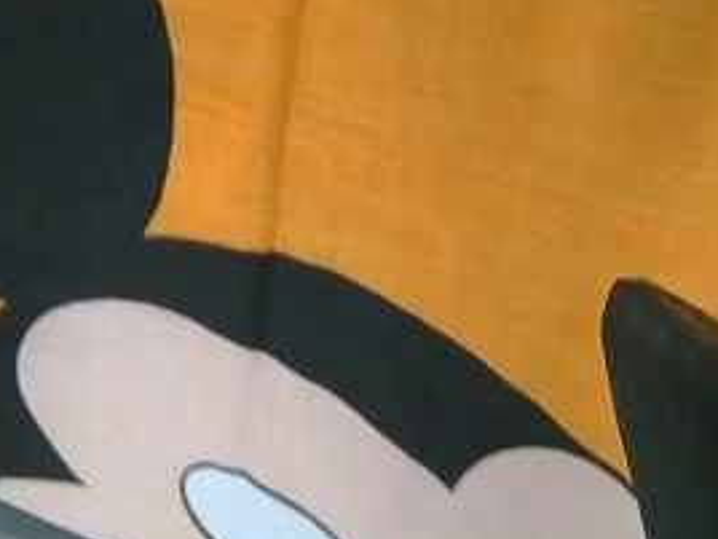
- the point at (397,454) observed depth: 11.8 in
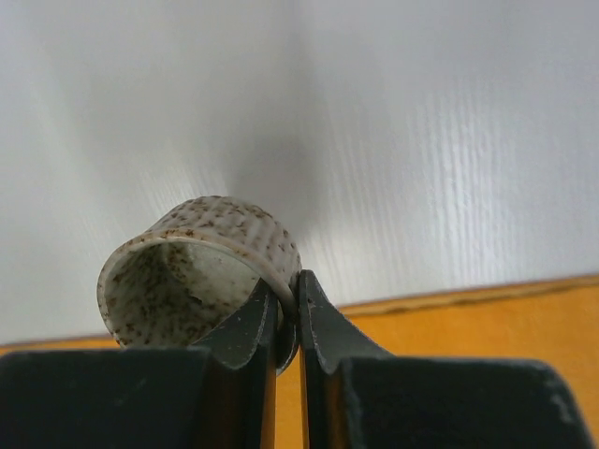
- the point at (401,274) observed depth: 7.5 in
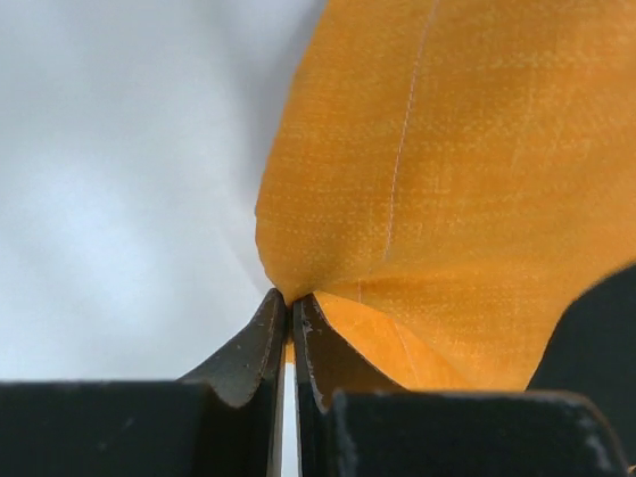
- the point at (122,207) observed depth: 7.6 in
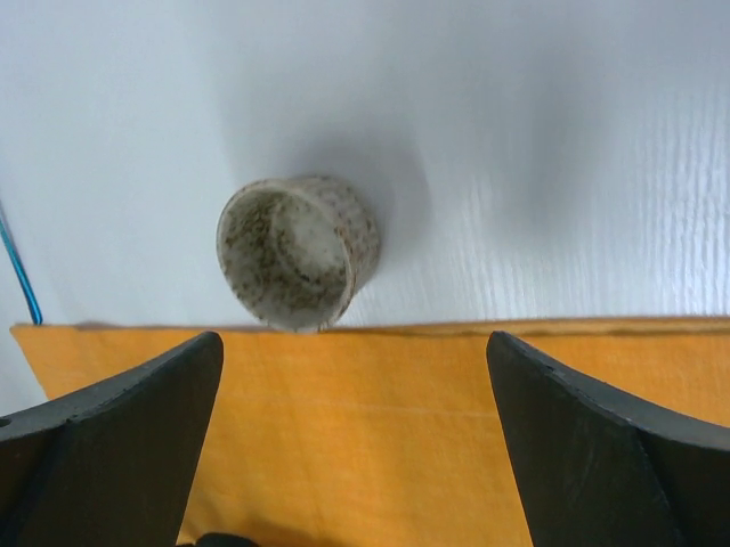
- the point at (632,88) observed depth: 6.0 in
